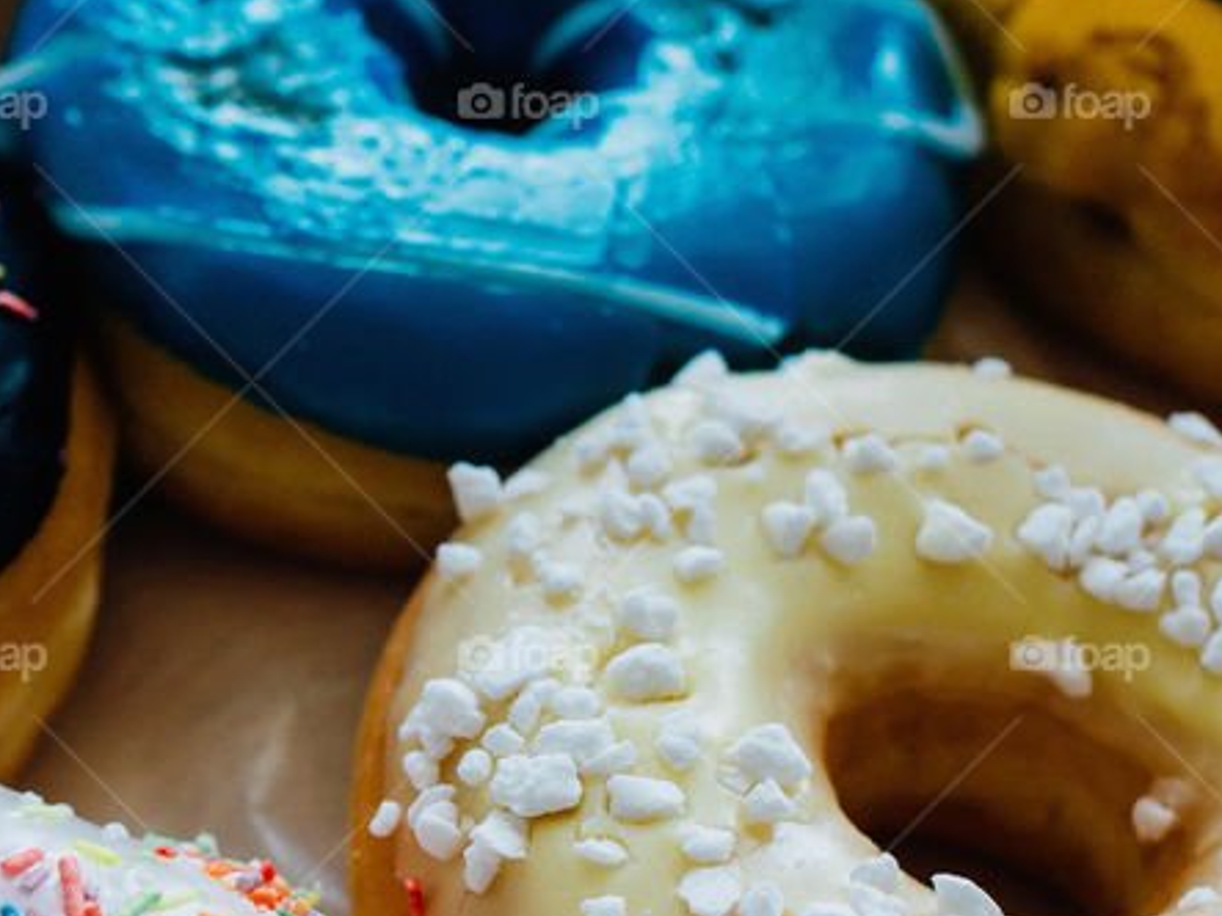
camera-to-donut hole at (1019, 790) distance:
23.4 cm
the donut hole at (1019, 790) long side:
3.0 cm
